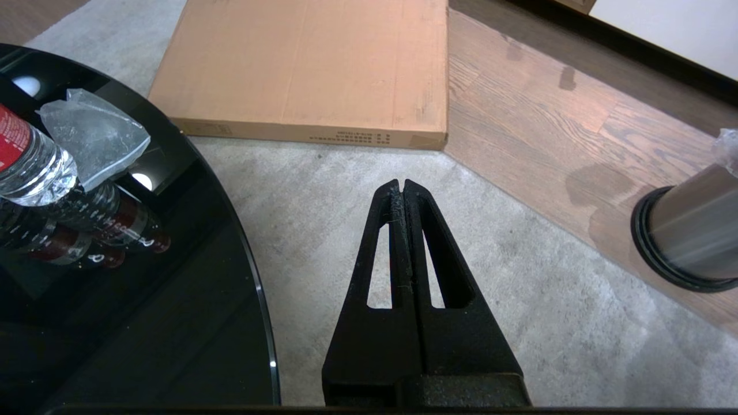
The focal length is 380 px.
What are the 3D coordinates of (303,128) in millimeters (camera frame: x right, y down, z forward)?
(-145, -193, 854)

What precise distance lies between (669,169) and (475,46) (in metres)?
0.565

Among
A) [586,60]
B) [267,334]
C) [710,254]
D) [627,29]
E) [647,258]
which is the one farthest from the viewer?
[586,60]

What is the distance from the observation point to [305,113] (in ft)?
2.794

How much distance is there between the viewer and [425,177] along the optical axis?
2.814 feet

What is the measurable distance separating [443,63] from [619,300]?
0.642 metres

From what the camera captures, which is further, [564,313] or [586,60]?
[586,60]

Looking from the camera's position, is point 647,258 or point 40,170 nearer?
point 40,170

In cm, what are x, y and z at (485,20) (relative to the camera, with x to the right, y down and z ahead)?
(33.8, -55.8, 107.8)

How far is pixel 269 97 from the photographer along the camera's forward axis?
0.874 meters

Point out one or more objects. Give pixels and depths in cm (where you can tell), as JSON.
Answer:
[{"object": "round black glass table", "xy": [172, 300]}, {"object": "bin", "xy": [686, 230], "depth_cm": 68.8}, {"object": "grey rug", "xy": [357, 219]}, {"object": "water bottle", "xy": [29, 167]}]

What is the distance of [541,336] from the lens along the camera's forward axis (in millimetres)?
710

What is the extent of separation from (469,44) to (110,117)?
0.936 meters

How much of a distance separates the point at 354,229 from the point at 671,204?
0.627 metres

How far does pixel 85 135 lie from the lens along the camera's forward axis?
14.81 inches

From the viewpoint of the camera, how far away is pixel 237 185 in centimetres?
87.3

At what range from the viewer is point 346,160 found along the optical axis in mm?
886

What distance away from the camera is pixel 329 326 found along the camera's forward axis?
0.720 metres
